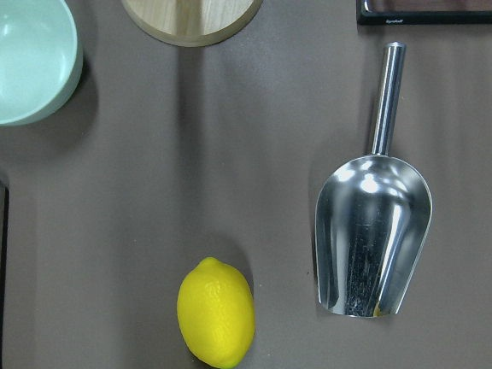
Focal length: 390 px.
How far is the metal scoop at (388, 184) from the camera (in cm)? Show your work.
Actual size ≈ 8.1 cm
Opposite edges: (338, 168), (431, 199)
Size in pixels = sqrt((431 - 338)^2 + (199 - 168)^2) = 98 px
Depth = focal length * actual size / size in pixels = 390 * 8.1 / 98 = 32.2 cm
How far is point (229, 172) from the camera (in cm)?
37.7
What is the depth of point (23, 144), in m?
0.382
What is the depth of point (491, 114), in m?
0.374
